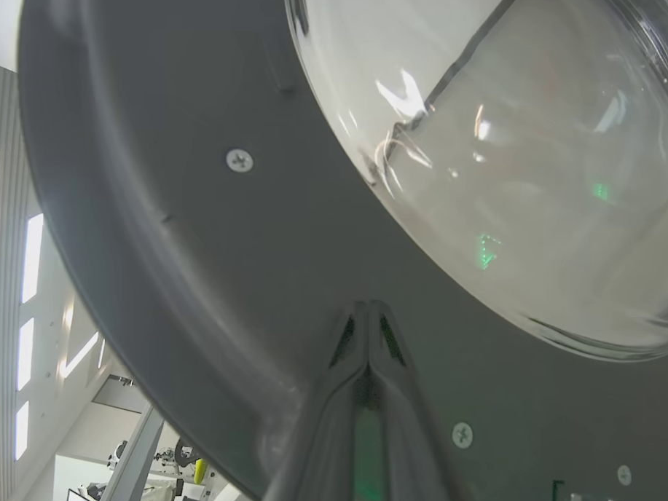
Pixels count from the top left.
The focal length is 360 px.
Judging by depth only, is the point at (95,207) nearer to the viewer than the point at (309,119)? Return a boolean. True
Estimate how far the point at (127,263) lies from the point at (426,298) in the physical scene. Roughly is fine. Looks like 4 inches.
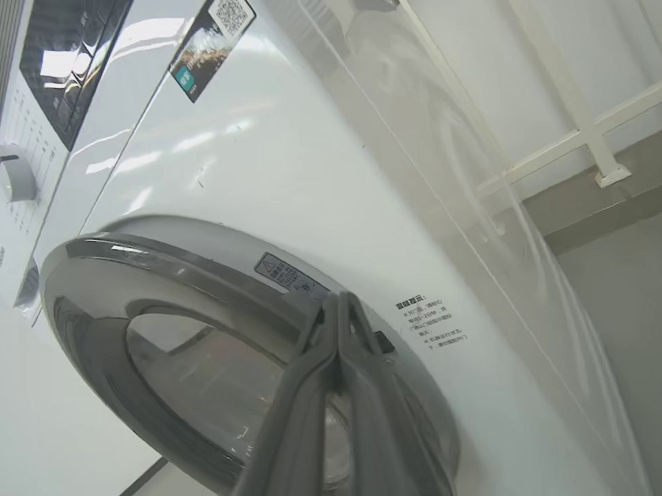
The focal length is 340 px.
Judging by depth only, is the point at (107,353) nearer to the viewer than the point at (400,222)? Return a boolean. False
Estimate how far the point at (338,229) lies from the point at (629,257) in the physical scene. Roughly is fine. Looks like 32 inches.
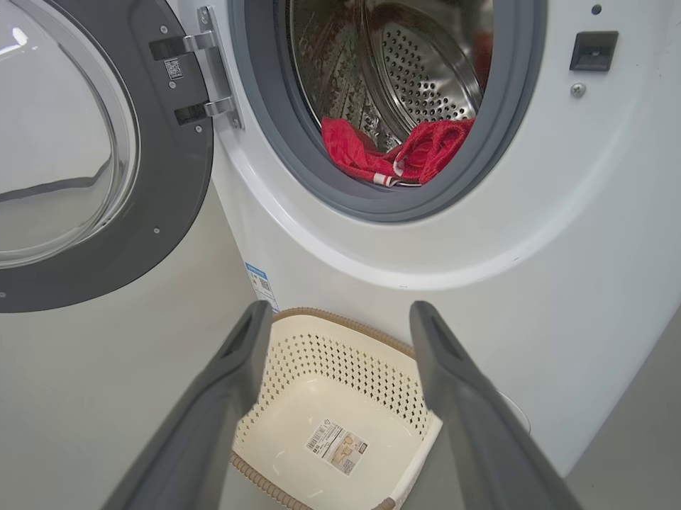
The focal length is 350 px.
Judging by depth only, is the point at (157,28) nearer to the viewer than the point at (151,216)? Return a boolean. True
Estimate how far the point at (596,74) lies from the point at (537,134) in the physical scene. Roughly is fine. Looks like 2 inches.
